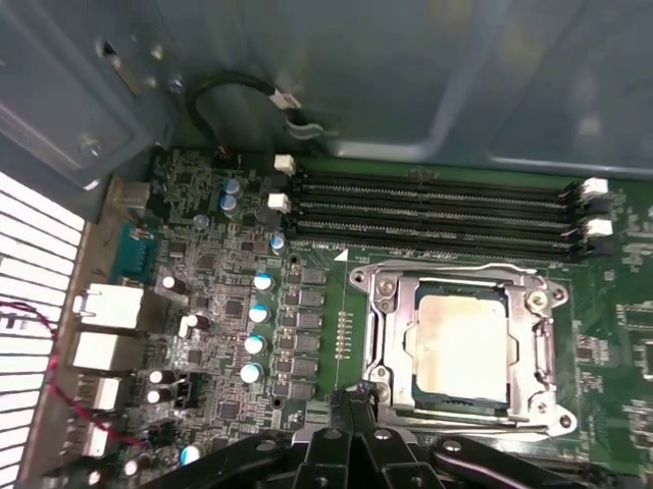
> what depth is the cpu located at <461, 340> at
approx. 180 mm
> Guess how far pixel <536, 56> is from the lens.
approx. 139 mm
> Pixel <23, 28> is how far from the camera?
approx. 102 mm
